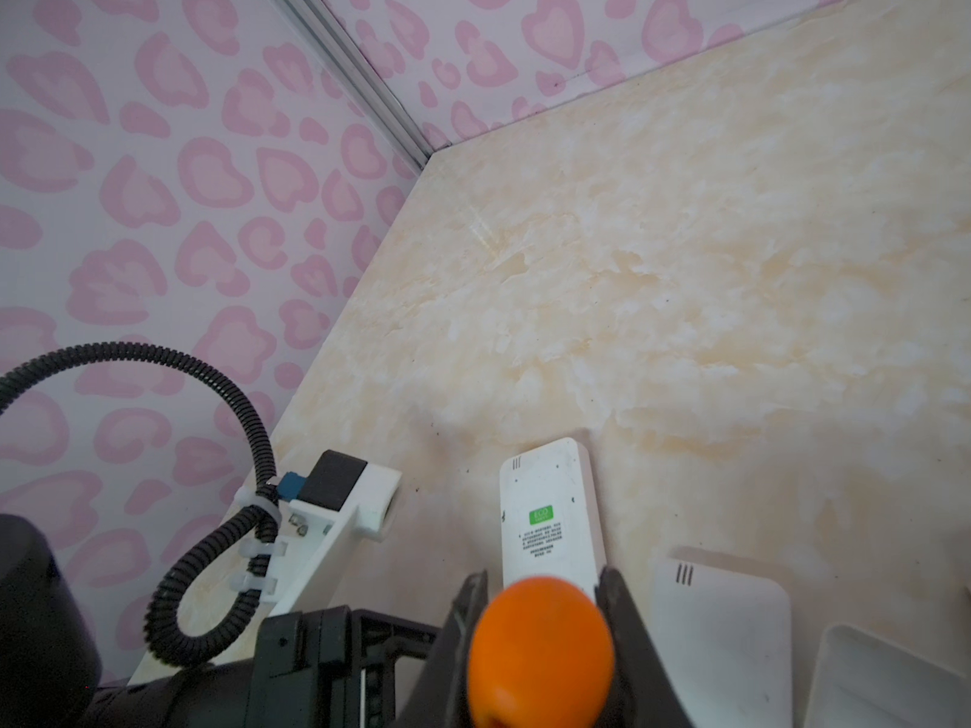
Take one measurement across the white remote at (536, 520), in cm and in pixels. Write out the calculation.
Actual span ~ 5.7 cm
Opposite edges: (500, 522), (599, 517)
Span in pixels = sqrt((599 - 500)**2 + (522 - 517)**2) = 99 px
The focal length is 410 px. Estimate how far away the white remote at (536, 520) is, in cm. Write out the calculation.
Distance from the camera = focal length * actual span / span in pixels = 410 * 5.7 / 99 = 23.6 cm
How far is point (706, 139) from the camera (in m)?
0.319
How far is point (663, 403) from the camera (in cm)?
23.5
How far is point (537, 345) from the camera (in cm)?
30.7
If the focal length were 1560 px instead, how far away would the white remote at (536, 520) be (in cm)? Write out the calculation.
Distance from the camera = focal length * actual span / span in pixels = 1560 * 5.7 / 99 = 89.8 cm
